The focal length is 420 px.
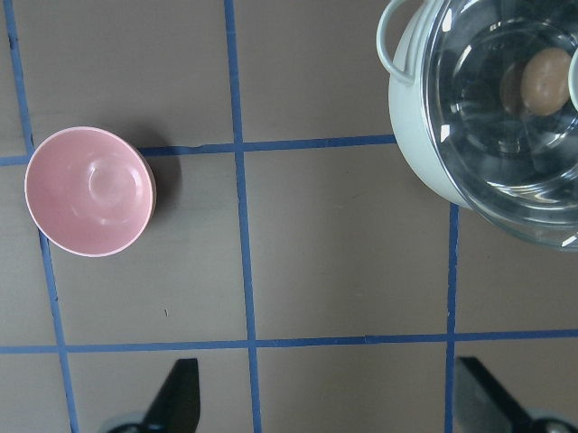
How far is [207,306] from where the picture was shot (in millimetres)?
505

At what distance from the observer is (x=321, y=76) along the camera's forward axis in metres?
0.45

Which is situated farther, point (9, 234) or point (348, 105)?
point (9, 234)

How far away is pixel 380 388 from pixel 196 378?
0.43 metres

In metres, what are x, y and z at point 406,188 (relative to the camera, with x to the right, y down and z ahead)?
(0.128, -0.030, 0.469)

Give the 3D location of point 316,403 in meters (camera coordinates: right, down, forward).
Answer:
(0.030, 0.236, 0.524)

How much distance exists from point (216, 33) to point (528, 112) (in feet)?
1.07

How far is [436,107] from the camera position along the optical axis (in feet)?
1.10

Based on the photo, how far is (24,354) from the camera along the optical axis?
0.53 meters

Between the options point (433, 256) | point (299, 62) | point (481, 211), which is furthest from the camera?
point (433, 256)

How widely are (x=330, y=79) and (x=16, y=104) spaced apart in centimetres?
35.4

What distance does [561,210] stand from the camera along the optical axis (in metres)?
0.35

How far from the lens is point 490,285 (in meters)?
0.49

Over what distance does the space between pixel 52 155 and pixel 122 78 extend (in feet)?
0.36

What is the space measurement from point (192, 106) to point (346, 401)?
0.40m

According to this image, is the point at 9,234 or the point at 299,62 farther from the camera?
the point at 9,234

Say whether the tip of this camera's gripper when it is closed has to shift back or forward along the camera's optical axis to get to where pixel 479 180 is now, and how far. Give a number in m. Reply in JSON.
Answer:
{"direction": "forward", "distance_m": 0.183}

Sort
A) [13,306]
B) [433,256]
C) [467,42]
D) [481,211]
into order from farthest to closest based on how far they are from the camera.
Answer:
[13,306] > [433,256] > [467,42] > [481,211]

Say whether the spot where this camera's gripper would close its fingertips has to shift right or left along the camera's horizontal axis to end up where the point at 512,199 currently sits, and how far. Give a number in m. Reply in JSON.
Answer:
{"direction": "right", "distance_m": 0.172}

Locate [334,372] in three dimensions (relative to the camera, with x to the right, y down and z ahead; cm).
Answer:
(5.1, 19.3, 51.5)

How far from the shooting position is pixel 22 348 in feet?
1.73

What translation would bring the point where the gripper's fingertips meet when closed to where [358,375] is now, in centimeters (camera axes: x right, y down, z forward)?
(6.8, 13.9, 35.4)

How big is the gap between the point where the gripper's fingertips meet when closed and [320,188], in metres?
0.33

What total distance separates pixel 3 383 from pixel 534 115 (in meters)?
0.70

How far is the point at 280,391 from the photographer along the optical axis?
20.57 inches

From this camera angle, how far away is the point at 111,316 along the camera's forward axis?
51.3 cm

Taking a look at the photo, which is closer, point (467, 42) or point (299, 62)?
point (467, 42)
